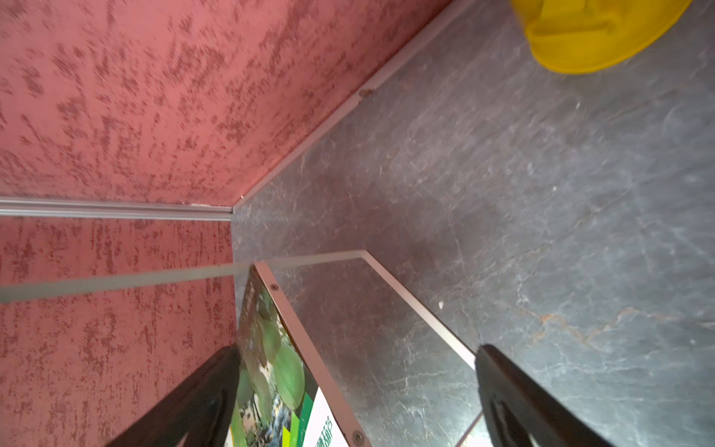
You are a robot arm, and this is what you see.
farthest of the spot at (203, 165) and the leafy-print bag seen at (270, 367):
the spot at (203, 165)
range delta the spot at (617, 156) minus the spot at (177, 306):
-20.2 in
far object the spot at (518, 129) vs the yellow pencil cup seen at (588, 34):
the spot at (518, 129)
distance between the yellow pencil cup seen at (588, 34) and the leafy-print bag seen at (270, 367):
12.2 in
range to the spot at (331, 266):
16.4 in
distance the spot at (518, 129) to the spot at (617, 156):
2.8 in
